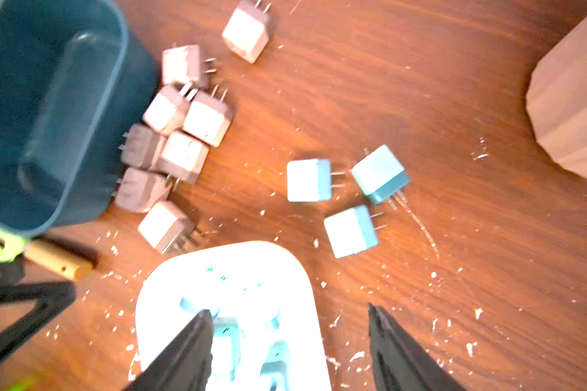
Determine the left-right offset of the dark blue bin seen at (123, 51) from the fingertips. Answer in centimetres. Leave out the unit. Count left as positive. +15.5
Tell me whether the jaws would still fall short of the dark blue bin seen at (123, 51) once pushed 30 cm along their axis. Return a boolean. False
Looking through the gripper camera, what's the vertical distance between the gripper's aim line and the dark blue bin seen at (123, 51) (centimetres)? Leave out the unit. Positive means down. -11.1
